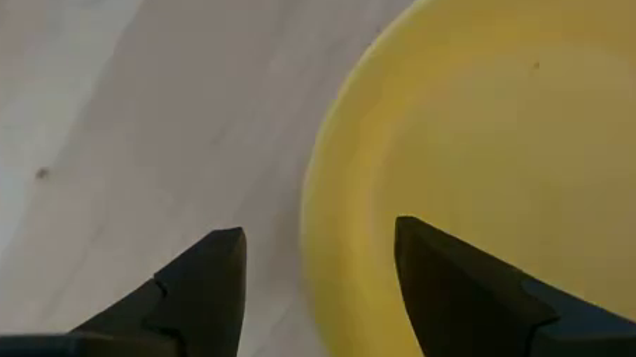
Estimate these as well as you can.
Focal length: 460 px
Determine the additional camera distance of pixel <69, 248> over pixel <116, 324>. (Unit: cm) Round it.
10
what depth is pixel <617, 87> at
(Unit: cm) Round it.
14
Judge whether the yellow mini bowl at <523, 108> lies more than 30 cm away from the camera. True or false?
False
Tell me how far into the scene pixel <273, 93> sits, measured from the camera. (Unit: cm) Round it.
15
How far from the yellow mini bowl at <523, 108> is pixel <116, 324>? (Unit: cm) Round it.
13
